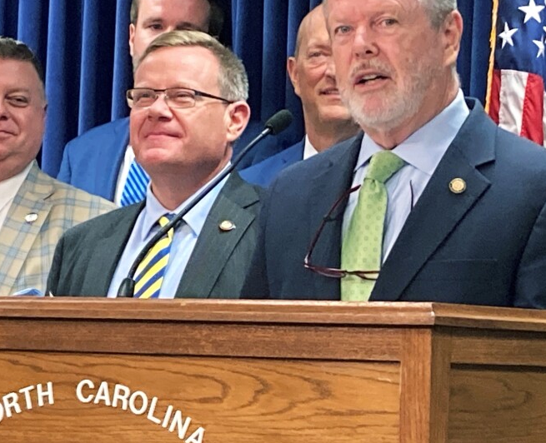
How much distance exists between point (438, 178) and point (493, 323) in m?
0.57

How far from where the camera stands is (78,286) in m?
2.93

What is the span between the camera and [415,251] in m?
2.26

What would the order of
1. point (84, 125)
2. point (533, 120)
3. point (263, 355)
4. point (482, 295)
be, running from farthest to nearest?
point (84, 125) → point (533, 120) → point (482, 295) → point (263, 355)

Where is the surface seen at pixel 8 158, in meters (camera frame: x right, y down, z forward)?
(-0.71, -0.17, 3.56)

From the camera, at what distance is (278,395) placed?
1785 mm

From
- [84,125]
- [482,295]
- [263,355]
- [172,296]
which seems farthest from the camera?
[84,125]

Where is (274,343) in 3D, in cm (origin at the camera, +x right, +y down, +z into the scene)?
(0, 16, 179)

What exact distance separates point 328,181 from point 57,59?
2.25m

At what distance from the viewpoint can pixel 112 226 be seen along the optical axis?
3.08 m

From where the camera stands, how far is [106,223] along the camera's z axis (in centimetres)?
310

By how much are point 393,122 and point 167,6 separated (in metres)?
1.37

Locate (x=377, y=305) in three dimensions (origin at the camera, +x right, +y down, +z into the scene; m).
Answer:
(0.14, 0.11, 1.75)

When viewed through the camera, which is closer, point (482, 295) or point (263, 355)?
point (263, 355)

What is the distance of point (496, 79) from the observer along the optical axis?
11.5 feet

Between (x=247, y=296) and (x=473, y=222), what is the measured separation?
0.45 meters

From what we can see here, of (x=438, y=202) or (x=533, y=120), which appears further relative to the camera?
(x=533, y=120)

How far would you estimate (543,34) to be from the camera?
3477 millimetres

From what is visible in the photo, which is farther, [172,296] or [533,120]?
[533,120]

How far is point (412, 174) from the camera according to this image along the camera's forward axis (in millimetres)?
2442

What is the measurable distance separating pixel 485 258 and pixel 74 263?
3.65ft

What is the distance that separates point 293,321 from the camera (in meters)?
1.78

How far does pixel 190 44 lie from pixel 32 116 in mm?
612
